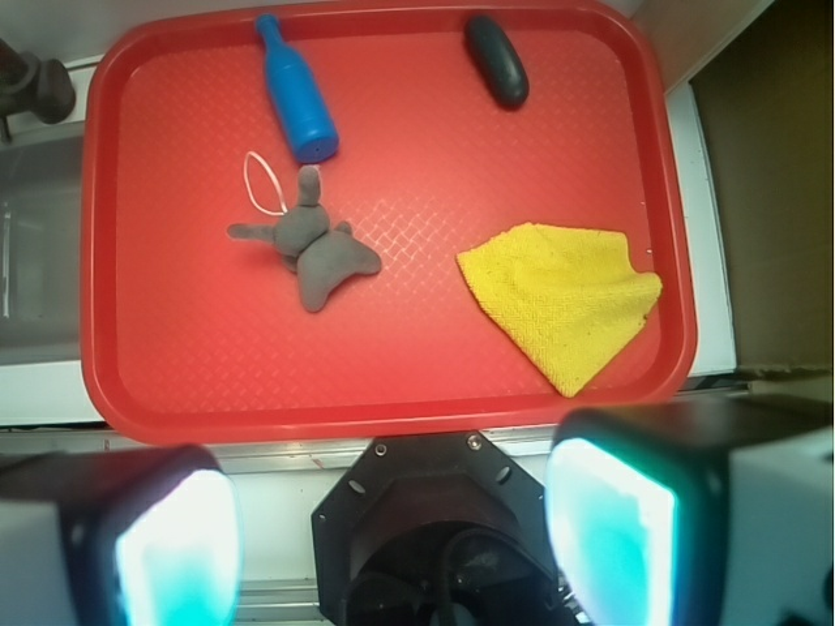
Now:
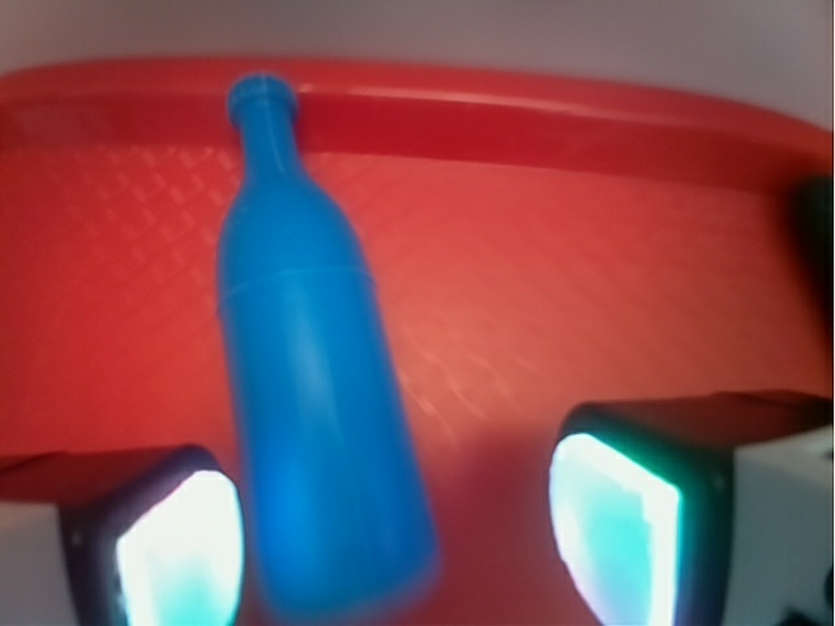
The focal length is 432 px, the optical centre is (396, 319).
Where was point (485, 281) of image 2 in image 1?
[360, 79]
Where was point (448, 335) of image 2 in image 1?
[348, 99]
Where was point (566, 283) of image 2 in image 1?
[389, 76]
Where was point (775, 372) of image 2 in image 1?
[470, 97]
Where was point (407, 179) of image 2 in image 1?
[327, 47]
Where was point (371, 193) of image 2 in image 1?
[314, 54]
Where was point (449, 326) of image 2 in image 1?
[348, 96]
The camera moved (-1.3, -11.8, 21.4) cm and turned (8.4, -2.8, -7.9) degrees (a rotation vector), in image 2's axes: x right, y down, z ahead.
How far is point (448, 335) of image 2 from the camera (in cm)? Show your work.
Same point in image 1: (348, 99)
Lens distortion: small
Without the rotation = (348, 99) rotated by (-8.4, 2.8, 7.9) degrees = (396, 171)
Shift in y = 171 − 335 = -164 px
Pixels from centre = 171 − 319 = -148 px
Depth = (focal length × move down − pixels from centre × move ahead) ÷ shift = (432 × (-11.8) − (-148) × 21.4) ÷ (-164) = (-5097.6 − (-3167.2)) ÷ (-164) = -1930.4 ÷ (-164) = 11.8 cm
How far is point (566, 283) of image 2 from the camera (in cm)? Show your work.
Same point in image 1: (389, 76)
Lens distortion: small
Without the rotation = (389, 76) rotated by (-8.4, 2.8, 7.9) degrees = (437, 156)
Shift in x = 437 − 566 = -129 px
Pixels from centre = 437 − 396 = 41 px
Depth = (focal length × move right − pixels from centre × move ahead) ÷ shift = (432 × (-1.3) − 41 × 21.4) ÷ (-129) = (-561.6 − 877.4) ÷ (-129) = -1439 ÷ (-129) = 11.2 cm
